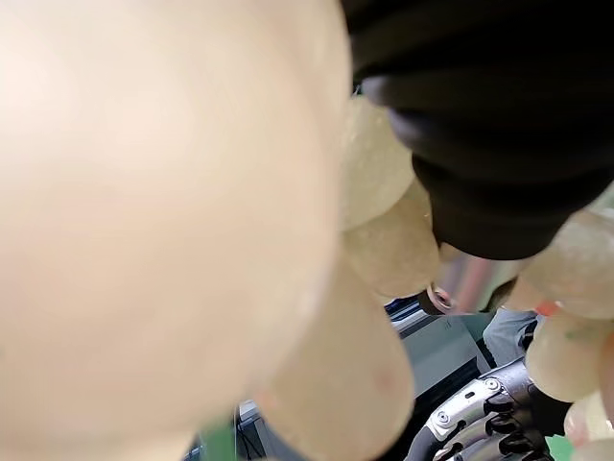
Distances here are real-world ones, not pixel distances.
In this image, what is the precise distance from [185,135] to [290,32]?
0.116 feet

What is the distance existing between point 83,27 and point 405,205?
0.292ft

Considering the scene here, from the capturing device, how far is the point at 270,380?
0.09 m

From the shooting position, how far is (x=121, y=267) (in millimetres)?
67

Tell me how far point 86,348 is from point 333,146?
82mm

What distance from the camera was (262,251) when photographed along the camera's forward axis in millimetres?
75

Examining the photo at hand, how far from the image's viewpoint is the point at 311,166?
2.76 inches

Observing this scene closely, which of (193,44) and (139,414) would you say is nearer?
(193,44)

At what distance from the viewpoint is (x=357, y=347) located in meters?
0.08

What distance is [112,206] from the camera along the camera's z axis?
0.06 meters

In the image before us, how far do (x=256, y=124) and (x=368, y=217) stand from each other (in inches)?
1.88

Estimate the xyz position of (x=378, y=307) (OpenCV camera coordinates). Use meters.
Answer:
(0.017, 0.015, 0.076)

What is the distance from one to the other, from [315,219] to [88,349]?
6.7 centimetres

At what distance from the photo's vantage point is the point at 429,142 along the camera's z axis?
0.07 metres

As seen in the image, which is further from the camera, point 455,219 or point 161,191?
point 455,219

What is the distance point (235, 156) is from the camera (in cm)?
6.2

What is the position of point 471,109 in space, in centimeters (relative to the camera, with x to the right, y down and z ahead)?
(3.1, -2.7, 5.9)

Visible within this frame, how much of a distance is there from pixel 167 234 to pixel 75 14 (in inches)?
1.92

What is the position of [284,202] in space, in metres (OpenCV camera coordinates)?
(-0.006, -0.010, 0.067)

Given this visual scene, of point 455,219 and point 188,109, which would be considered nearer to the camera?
point 188,109

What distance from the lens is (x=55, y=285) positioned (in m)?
0.07
